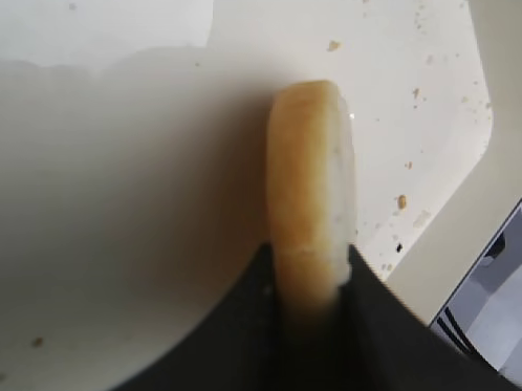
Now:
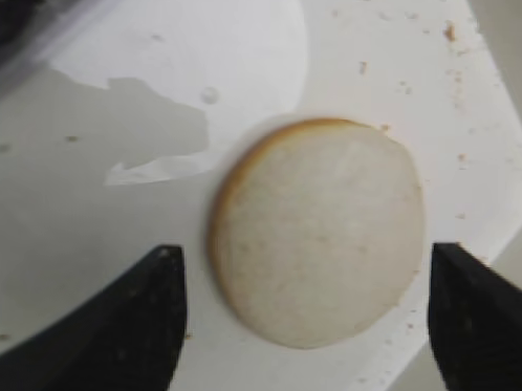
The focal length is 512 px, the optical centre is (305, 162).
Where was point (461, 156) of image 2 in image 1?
[416, 91]
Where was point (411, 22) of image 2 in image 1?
out of view
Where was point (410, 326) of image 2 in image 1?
hidden
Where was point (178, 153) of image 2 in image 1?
[25, 54]
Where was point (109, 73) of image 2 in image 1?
out of view
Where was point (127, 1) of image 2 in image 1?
out of view
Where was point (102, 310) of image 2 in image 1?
on the gripper
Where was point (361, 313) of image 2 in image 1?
hidden
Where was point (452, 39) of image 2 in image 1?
out of view
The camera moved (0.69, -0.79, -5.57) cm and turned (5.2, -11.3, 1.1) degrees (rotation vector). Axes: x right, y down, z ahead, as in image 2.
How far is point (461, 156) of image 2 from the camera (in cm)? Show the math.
In image 1: (416, 91)
Lens distortion: small
With the camera's turn undone = (416, 91) rotated by (-5.2, 11.3, -1.1) degrees = (525, 132)
Parallax in x = 525 - 461 = 64 px
Pixels from centre = 525 - 305 = 220 px
Depth = (focal length · move right - pixels from centre · move ahead) / parallax = (512 · 0.69 - 220 · (-5.57)) / 64 = (353.28 - (-1225.4)) / 64 = 1578.68 / 64 = 24.7 cm
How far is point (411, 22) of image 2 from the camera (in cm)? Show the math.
In image 1: out of view, so can't triangulate
Depth by eye ≈ 20.9 cm
